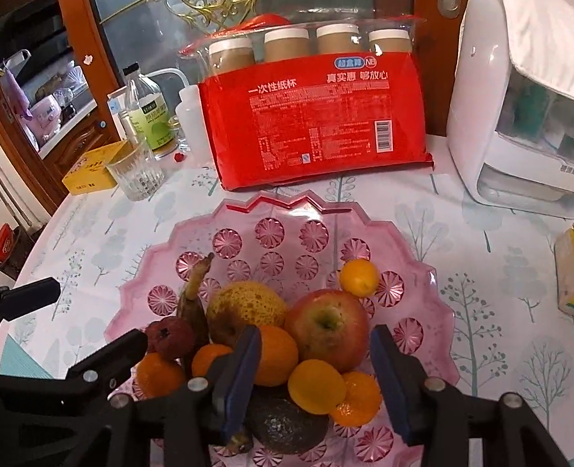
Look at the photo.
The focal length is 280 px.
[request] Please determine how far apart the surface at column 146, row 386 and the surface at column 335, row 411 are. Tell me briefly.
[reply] I'd say 13.8 centimeters.
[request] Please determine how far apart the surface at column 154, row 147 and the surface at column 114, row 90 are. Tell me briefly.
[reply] I'd say 22.5 centimeters.
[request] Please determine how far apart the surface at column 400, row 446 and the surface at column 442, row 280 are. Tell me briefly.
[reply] I'd say 17.8 centimeters.
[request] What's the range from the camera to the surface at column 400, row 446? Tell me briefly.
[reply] About 12.1 centimeters from the camera.
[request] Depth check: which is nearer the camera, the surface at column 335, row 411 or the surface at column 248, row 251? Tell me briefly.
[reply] The surface at column 335, row 411 is nearer the lens.
